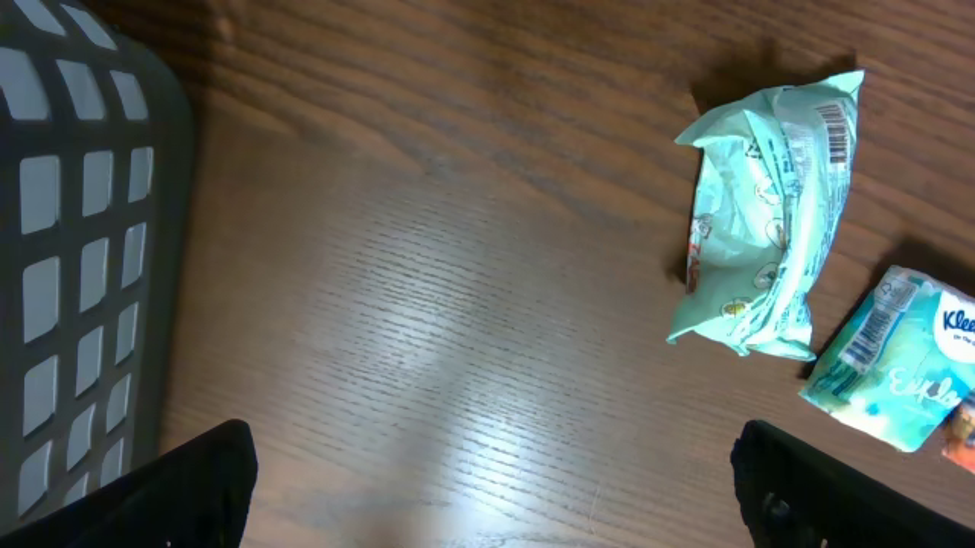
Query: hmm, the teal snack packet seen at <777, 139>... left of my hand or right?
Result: right
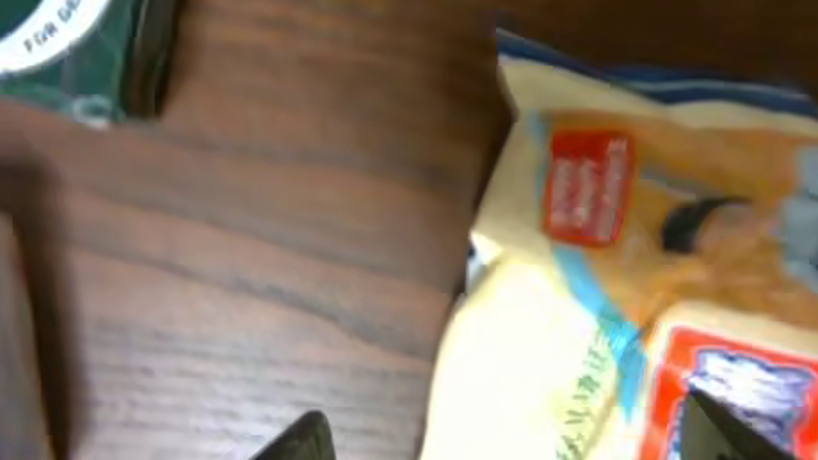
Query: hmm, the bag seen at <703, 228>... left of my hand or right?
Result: right
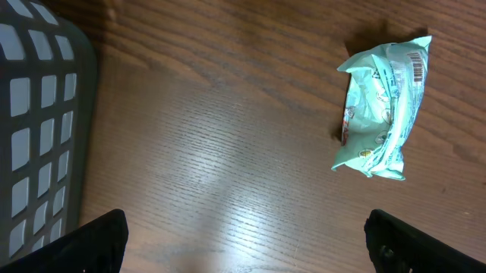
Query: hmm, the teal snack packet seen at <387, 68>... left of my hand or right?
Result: right
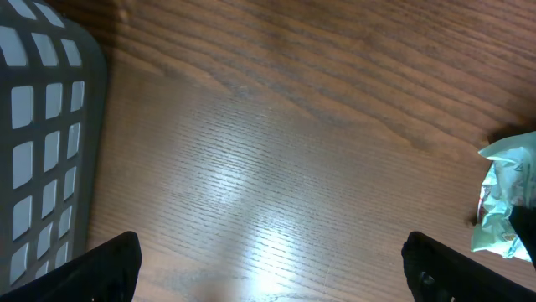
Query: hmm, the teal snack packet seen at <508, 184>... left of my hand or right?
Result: right
